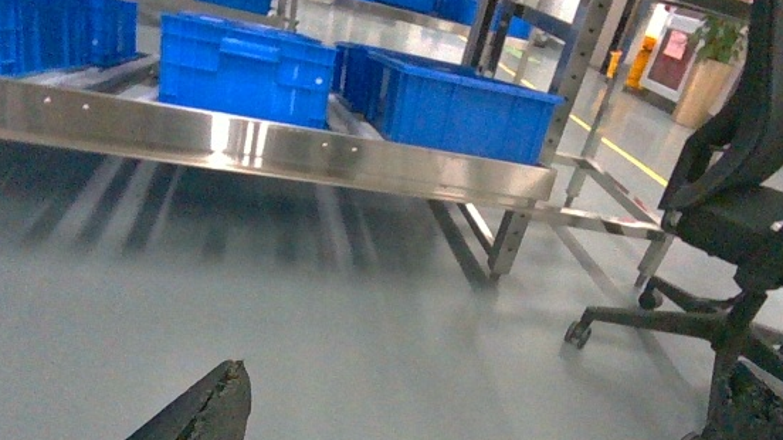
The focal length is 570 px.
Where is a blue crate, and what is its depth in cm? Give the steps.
Location: (223, 66)
Endpoints: (162, 55), (329, 84)
Apparent span = sqrt((329 - 162)**2 + (84 - 55)**2) = 169 px
Physical span ~ 29.5 cm
Depth = focal length * physical span / apparent span = 570 * 29.5 / 169 = 99.5 cm
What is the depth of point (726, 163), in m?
1.105
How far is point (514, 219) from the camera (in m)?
1.449
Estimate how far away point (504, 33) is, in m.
1.750
